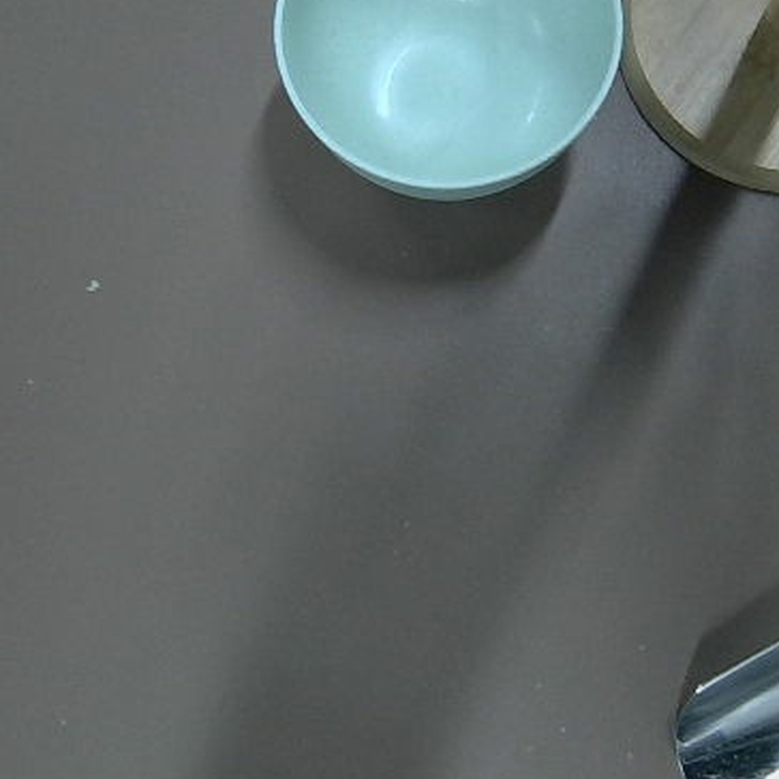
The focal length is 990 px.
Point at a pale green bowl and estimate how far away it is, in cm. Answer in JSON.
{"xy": [450, 28], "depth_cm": 43.0}
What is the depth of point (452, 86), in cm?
42.9
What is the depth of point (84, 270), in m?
0.430
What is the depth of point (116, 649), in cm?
40.2
